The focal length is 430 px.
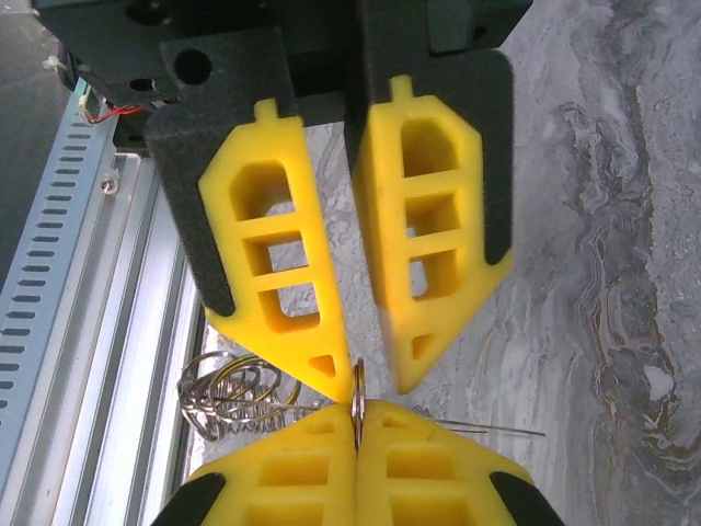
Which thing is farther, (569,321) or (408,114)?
(569,321)

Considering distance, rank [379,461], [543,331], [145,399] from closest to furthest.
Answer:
[379,461] → [145,399] → [543,331]

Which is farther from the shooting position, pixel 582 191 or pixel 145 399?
pixel 582 191

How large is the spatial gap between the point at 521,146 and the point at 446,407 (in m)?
0.210

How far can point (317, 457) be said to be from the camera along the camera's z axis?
71mm

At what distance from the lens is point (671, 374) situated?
0.272 metres

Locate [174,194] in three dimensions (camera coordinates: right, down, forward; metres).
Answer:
(-0.031, -0.012, 0.075)

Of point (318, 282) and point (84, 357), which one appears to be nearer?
point (318, 282)

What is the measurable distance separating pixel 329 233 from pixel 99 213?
6.53 inches

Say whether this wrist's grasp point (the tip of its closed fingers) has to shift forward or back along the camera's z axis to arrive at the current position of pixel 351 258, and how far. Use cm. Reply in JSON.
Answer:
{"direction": "forward", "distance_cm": 20.3}

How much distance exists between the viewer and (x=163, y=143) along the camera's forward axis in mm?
72

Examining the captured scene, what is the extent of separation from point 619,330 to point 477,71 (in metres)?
0.271

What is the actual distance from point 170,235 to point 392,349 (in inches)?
9.92

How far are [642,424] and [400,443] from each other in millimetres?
263

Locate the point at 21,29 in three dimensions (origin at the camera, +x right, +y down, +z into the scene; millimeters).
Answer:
(-285, -202, 367)

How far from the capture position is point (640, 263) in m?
0.301

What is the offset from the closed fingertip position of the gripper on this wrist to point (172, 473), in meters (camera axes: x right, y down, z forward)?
(-0.104, 0.086, 0.151)

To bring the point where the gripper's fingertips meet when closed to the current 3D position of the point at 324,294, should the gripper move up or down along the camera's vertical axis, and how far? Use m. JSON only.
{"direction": "up", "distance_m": 0.029}

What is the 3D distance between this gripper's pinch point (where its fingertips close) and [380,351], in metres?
0.182

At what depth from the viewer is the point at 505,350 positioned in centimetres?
27.6

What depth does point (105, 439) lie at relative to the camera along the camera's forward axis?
0.249 m

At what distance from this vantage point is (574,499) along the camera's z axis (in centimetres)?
24.4

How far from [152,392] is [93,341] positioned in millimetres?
53

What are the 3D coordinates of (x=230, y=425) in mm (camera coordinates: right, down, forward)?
(-71, 95, 250)

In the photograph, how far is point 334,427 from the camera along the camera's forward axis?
80 millimetres

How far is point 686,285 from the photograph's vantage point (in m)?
0.296

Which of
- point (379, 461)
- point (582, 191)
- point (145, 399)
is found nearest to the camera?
point (379, 461)
